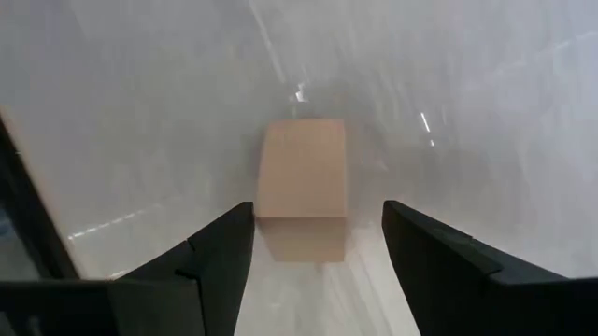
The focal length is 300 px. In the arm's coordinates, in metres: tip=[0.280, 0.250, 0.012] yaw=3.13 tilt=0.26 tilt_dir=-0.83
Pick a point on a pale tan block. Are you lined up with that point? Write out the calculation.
Pale tan block: pixel (301, 173)
Going straight down, the gripper lands at: (326, 215)
Gap right in the picture ≈ -0.009 m
Gap up in the picture ≈ 0.016 m
Picture right, in the arm's axes = (cos(yaw), sin(yaw)) = (cos(3.13), sin(3.13)) = (-1.000, 0.012)
Picture up, in the arm's axes = (-sin(yaw), cos(yaw)) = (-0.012, -1.000)
Move = gap right × picture right + gap up × picture up = -0.009 × (-1.000, 0.012) + 0.016 × (-0.012, -1.000) = (0.009, -0.016) m
New position = tip + move = (0.280, 0.250) + (0.009, -0.016) = (0.289, 0.234) m
Length of the move = √(0.009² + (-0.016)²) = 0.018 m
Lined up (within 0.02 m)? 0.018 < 0.02, so yes
